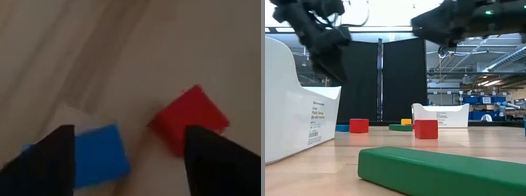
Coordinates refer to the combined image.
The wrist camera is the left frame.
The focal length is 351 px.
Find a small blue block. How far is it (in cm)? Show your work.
Pixel: (100, 153)
Edge pixels: (91, 130), (104, 182)
Size in pixels = √((104 − 91)² + (182 − 130)²) = 54 px
True size ≈ 3.1 cm
Depth = focal length × true size / size in pixels = 351 × 3.1 / 54 = 20.2 cm
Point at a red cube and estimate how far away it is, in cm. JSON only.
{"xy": [191, 116], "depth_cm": 19.6}
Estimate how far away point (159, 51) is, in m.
0.24
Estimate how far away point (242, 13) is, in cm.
24.9
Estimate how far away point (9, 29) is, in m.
0.24
